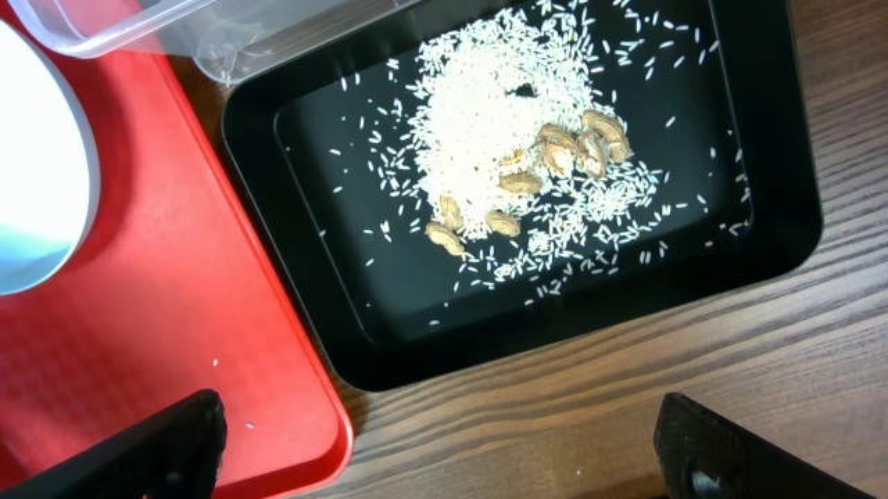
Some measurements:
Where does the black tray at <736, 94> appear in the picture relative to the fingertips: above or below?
above

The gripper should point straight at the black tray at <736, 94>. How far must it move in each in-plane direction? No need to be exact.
right: 16 cm; up: 5 cm

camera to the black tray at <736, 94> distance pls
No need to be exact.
24 cm

